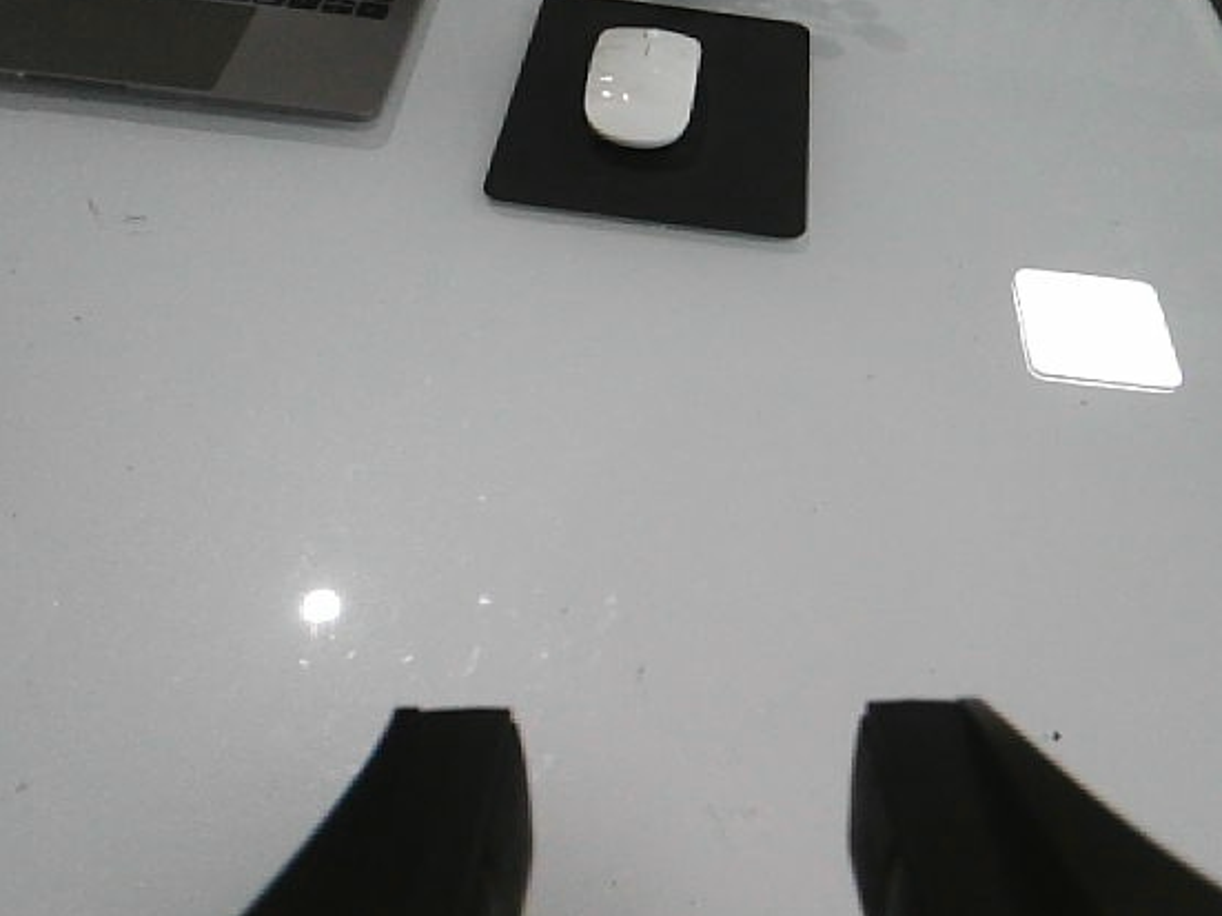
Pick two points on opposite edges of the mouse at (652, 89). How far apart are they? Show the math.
Actual size ≈ 5.6 cm
Edges: (589, 78), (693, 97)
Apparent size = √((693 − 589)² + (97 − 78)²) = 106 px
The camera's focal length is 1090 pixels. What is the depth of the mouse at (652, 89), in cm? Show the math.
Distance from the camera = focal length × actual size ÷ apparent size = 1090 × 5.6 ÷ 106 = 57.6 cm
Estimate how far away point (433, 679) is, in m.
0.381
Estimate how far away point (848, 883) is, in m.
0.350
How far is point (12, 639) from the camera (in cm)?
37.6
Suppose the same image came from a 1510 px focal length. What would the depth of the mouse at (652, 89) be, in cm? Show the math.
Distance from the camera = focal length × actual size ÷ apparent size = 1510 × 5.6 ÷ 106 = 79.8 cm
